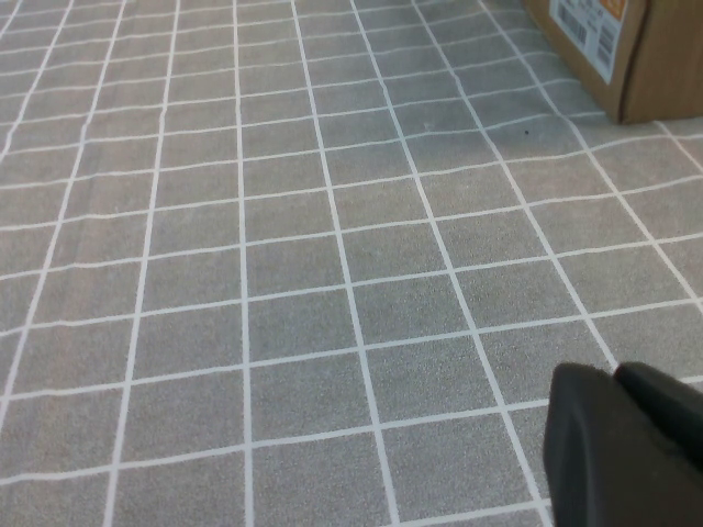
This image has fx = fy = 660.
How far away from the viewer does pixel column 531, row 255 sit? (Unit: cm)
roughly 30.9 centimeters
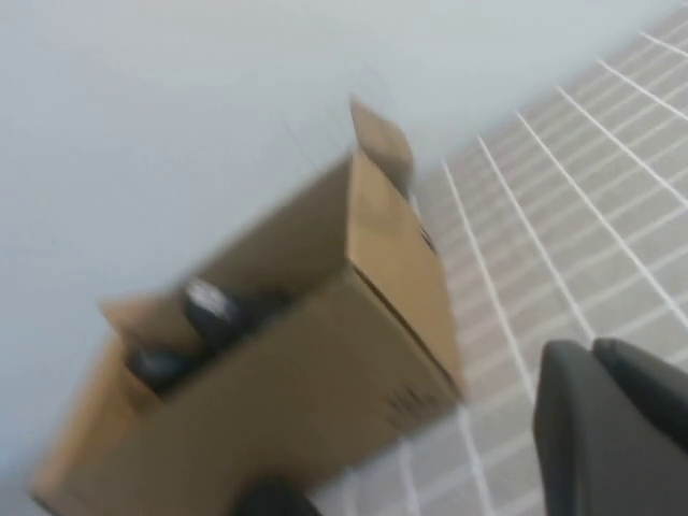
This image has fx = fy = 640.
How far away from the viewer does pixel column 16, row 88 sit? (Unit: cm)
roughly 67.9 centimeters
